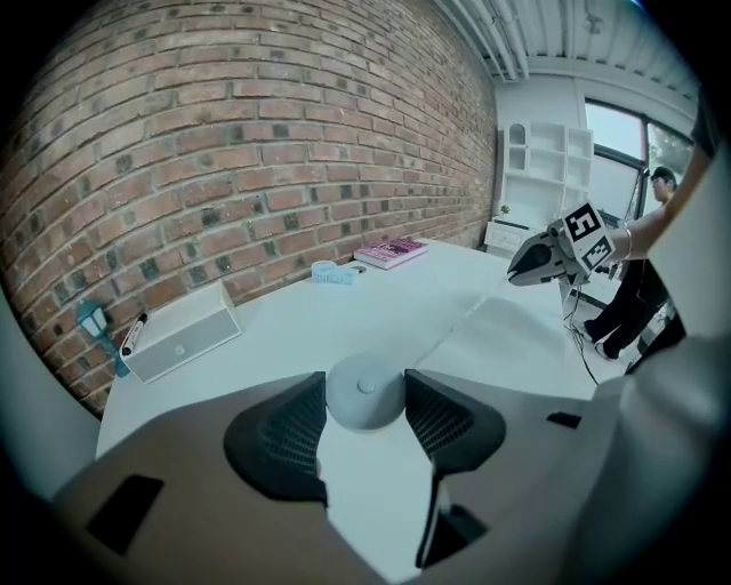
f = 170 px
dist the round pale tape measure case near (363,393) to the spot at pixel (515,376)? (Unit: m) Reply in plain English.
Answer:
Going straight from the round pale tape measure case near (363,393) to the spot at pixel (515,376) covers 0.257 m.
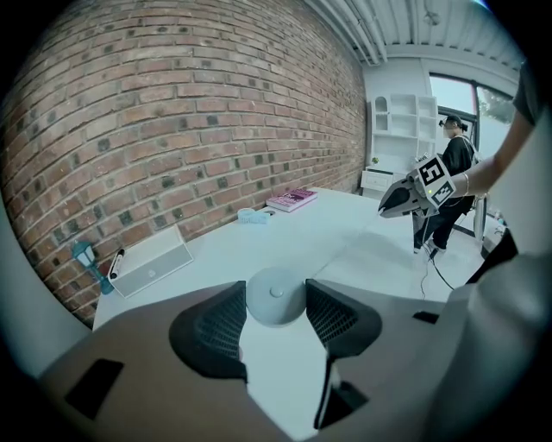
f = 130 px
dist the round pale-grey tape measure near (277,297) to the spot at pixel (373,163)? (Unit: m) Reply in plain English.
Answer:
Going straight from the round pale-grey tape measure near (277,297) to the spot at pixel (373,163) covers 2.596 m.
